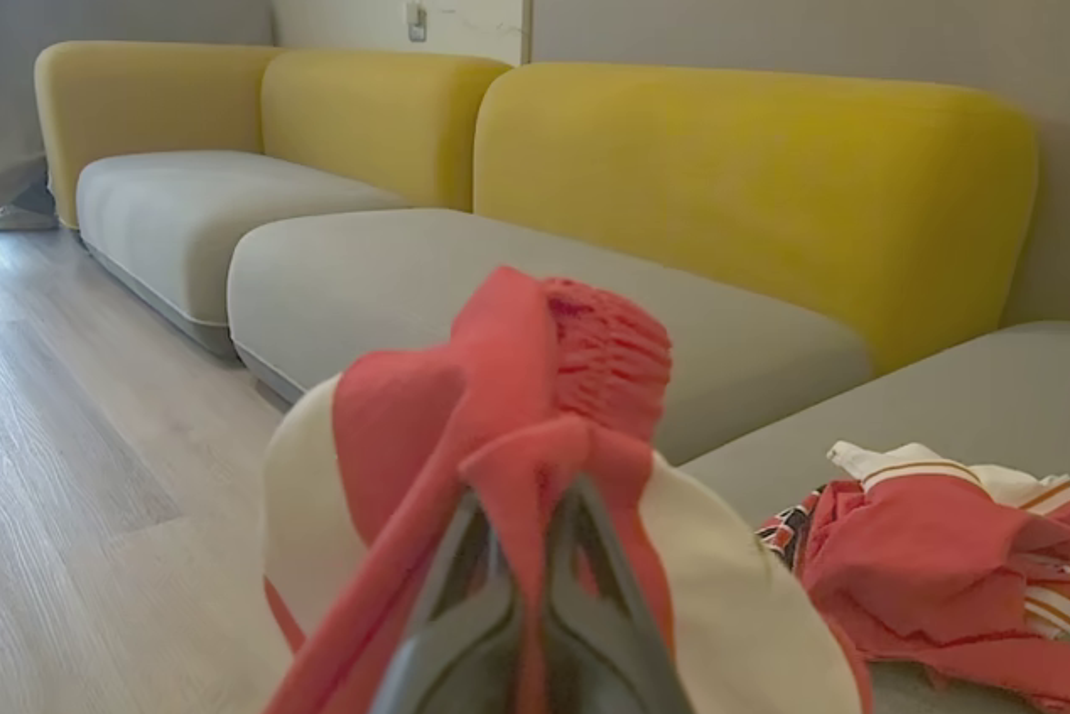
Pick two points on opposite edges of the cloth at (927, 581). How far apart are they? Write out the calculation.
True size ~ 11.5 cm
Endpoints: (910, 660), (954, 462)
Size in pixels = sqrt((954 - 910)**2 + (660 - 462)**2) = 203 px
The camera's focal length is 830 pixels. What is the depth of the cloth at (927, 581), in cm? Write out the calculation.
Depth = focal length * true size / size in pixels = 830 * 11.5 / 203 = 47.0 cm
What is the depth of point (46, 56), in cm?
245.1
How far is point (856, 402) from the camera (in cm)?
88.2
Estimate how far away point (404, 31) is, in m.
2.556
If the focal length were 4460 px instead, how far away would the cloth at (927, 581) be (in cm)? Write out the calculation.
Depth = focal length * true size / size in pixels = 4460 * 11.5 / 203 = 252.7 cm
